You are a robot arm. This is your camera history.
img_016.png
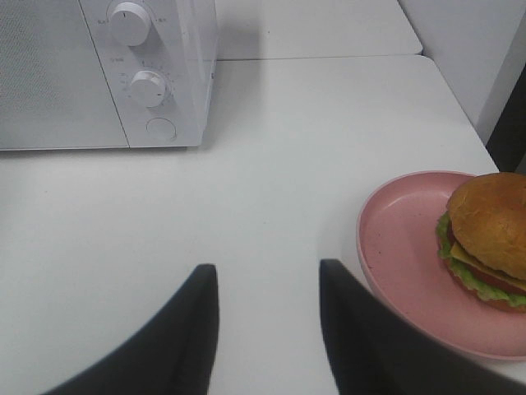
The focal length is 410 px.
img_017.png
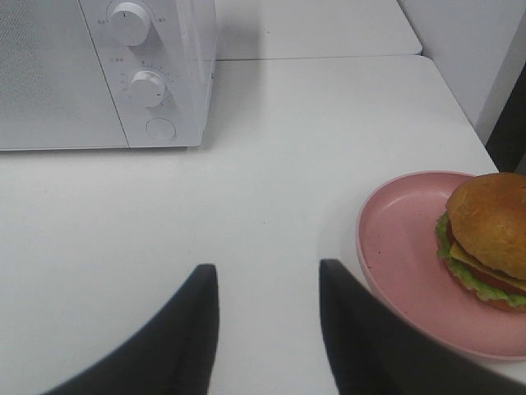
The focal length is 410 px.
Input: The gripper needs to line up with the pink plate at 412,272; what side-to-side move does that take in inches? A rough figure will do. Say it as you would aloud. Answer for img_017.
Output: six inches right
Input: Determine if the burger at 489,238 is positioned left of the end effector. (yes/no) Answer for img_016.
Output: no
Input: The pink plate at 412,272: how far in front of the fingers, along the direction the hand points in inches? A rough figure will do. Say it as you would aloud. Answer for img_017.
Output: nine inches
